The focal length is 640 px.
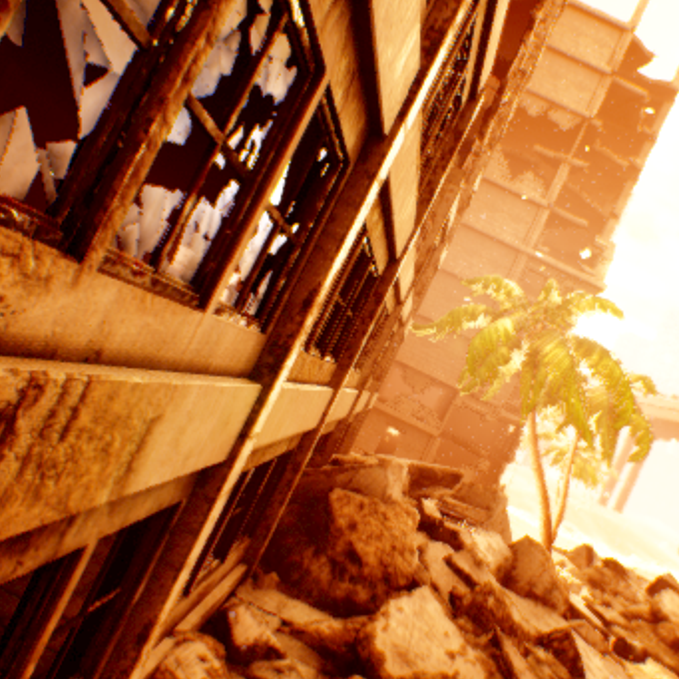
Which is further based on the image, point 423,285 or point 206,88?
point 423,285

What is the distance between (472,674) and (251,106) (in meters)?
7.86

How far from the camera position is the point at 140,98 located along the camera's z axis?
2373 mm

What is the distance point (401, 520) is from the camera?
11609mm

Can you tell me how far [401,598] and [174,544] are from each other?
5.01 m

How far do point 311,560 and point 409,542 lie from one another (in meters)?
1.76

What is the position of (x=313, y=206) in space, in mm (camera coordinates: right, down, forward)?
(-168, -1055, 5180)

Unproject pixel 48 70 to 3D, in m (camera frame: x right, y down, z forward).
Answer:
(-4.47, -4.21, 10.82)

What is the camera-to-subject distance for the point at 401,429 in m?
38.3

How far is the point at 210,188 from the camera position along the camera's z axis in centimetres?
1425

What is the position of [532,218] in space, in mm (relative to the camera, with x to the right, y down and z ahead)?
(12143, -7466, 38438)

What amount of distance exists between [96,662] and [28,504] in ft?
10.7

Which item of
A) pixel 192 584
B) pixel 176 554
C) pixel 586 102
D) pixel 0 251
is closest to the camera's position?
pixel 0 251

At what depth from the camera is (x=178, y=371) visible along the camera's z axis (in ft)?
12.4

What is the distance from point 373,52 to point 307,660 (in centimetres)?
767

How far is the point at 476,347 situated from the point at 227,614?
15165 mm

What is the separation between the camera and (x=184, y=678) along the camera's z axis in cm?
679

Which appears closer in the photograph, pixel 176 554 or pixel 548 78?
pixel 176 554

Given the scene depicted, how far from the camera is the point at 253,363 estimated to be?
17.4 ft

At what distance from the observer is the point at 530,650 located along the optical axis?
1017cm

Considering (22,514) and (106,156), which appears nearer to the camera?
(106,156)

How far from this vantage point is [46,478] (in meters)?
2.61

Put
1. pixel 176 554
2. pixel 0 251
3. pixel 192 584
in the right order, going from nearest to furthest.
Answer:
pixel 0 251
pixel 176 554
pixel 192 584
